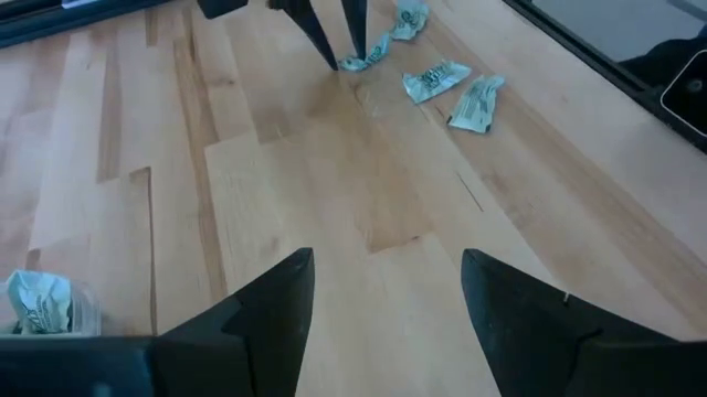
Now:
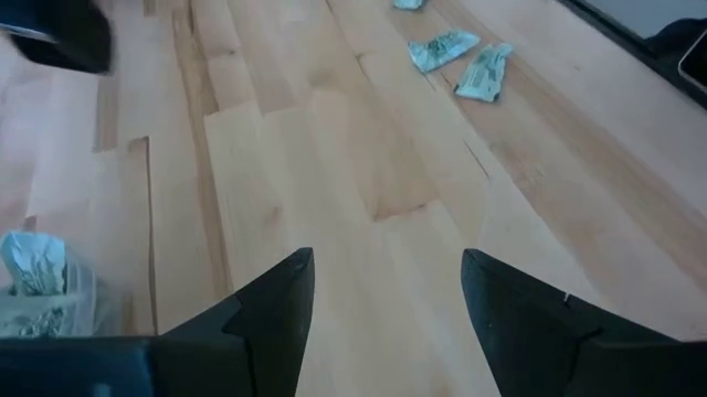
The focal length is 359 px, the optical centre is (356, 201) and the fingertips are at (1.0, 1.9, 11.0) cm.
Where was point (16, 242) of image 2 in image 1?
[22, 281]
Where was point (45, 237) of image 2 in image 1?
[51, 276]
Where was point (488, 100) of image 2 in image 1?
[480, 132]
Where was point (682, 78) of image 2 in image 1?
[665, 111]
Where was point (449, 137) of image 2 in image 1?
[442, 168]
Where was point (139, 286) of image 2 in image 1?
[141, 319]
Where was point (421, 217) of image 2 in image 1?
[416, 249]
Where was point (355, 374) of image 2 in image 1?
out of view
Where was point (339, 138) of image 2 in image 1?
[336, 169]
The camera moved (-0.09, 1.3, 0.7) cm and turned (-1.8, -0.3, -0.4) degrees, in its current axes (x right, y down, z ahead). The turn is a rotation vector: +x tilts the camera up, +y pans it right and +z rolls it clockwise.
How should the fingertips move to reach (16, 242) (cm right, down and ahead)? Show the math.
In image 1: (22, 281)
Lens distortion: small
Without the rotation = (22, 281) rotated by (1.8, 0.3, 0.4) degrees = (27, 267)
Parallax in y = 267 − 242 = 25 px
Pixels from centre = 267 − 201 = 66 px
Depth = (focal length × move down − pixels from centre × move ahead) / parallax = (359 × 1.3 − 66 × 0.7) / 25 = (466.7 − 46.2) / 25 = 420.5 / 25 = 16.8 cm
Right of the camera ≈ -16.1 cm
Down from the camera ≈ 1.9 cm
From the fingertips = (right, down, depth) − fingertips = (-16.1, 1.9, 16.8) − (1.0, 1.9, 11.0) = (-17.1, 0.0, 5.8) cm
If I closed now, would that point be between the fingertips? no
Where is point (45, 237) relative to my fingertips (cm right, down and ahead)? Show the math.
In image 1: (51, 276)
Lens distortion: small
Without the rotation = (51, 276) rotated by (1.8, 0.3, 0.4) degrees = (56, 262)
Parallax in y = 262 − 237 = 25 px
Pixels from centre = 262 − 201 = 61 px
Depth = (focal length × move down − pixels from centre × move ahead) / parallax = (359 × 1.3 − 61 × 0.7) / 25 = (466.7 − 42.7) / 25 = 424 / 25 = 17.0 cm
Right of the camera ≈ -14.9 cm
Down from the camera ≈ 1.7 cm
From the fingertips = (right, down, depth) − fingertips = (-14.9, 1.7, 17.0) − (1.0, 1.9, 11.0) = (-15.9, -0.2, 6.0) cm
If I closed now, would that point be between the fingertips? no
